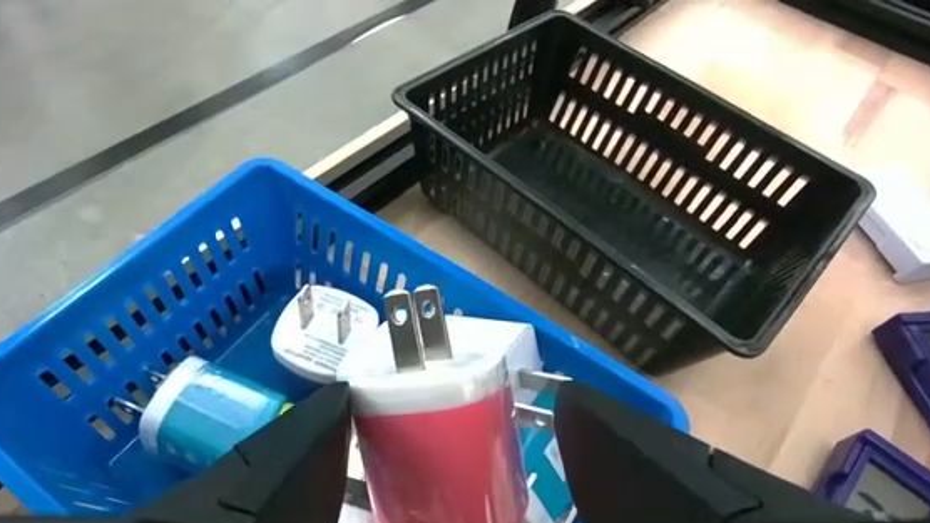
How far ahead, along the approach direction, is the blue bin @ x=86, y=358 from the gripper fingers? [centimeters] A rough figure will do.
Answer: about 4 centimetres
Measure the sideways offset of the blue bin @ x=86, y=358 from the jaws. [centimeters] A rough figure will do.
Answer: 10 centimetres to the left
How far is the red plug adapter @ x=437, y=451 from the fingertips, broken down into sideways, up-down and forward-back? [centimeters] A rough figure will do.
Answer: 0 centimetres to the left; 1 centimetre down; 1 centimetre back
